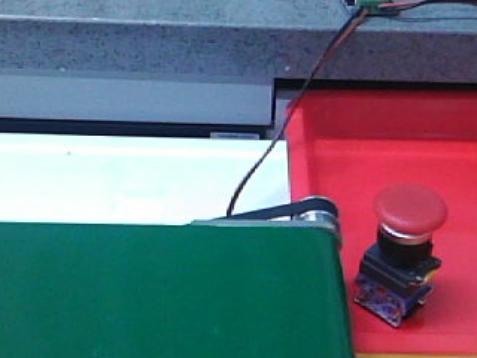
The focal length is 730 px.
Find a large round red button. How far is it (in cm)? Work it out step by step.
Position in the image: (412, 209)
Endpoints: (376, 210), (446, 210)
Size in pixels = 446 − 376 = 70 px
Real size ≈ 3.6 cm
Distance from the camera = focal length × real size ÷ size in pixels = 730 × 3.6 ÷ 70 = 37.5 cm
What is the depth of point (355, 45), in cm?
50.5
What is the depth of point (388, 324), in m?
0.423
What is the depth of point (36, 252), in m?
0.369
